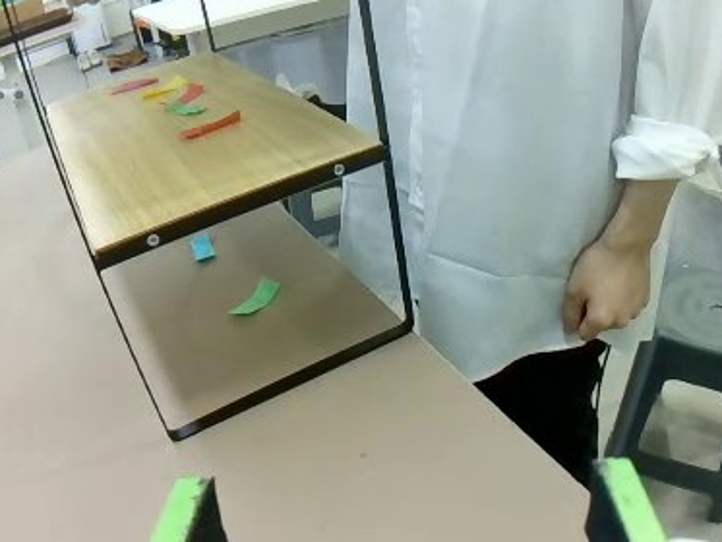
Find the depth of pixel <666, 409>.
Options: 112.4 inches | 56.5 inches | 28.4 inches
Answer:
56.5 inches
Answer this for the image: the black stool @ <715, 337> closer to the camera than the shelf @ <223, 130>?
Options: No | Yes
Answer:
No
Pixel <686, 240>: more than 40 inches from the lens or not?
Options: No | Yes
Answer:
Yes
Could you estimate how far pixel <511, 159> is from the camera?
Options: 8.3 inches | 5.0 inches | 14.0 inches | 23.4 inches
Answer:
23.4 inches
Depth-wise, which is further back, pixel <411, 391> or pixel <490, 541>?
Options: pixel <411, 391> | pixel <490, 541>
Answer:
pixel <411, 391>
